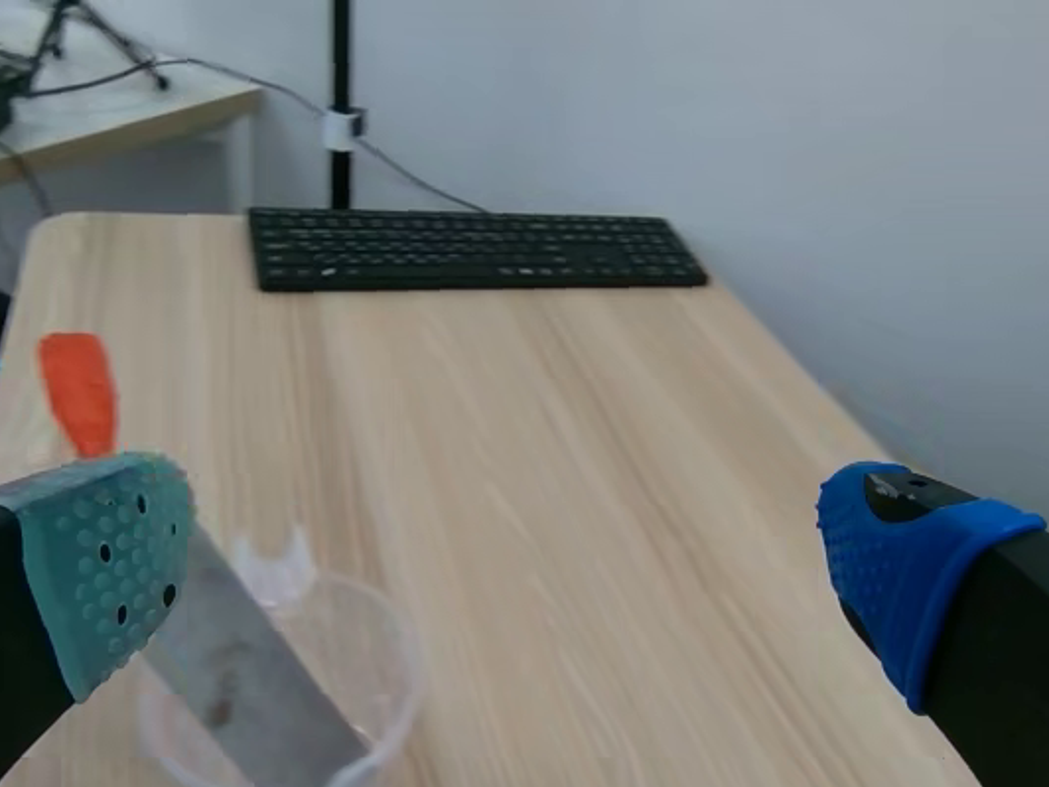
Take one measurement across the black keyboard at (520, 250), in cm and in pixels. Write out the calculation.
True size ≈ 40.3 cm
Edges: (253, 250), (687, 250)
Size in the image = 687 - 253 = 434 px
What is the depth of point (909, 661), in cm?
9.5
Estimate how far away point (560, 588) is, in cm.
43.2
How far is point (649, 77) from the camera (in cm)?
75.4
